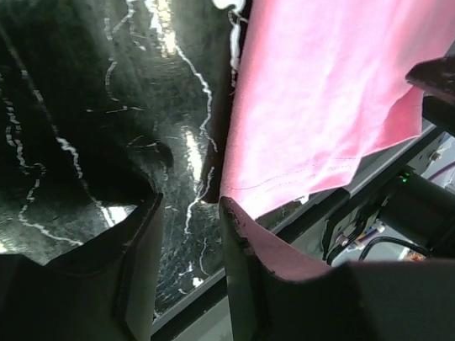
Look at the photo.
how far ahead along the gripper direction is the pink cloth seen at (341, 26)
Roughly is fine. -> ~64 mm.
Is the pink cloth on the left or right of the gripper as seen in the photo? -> Right.
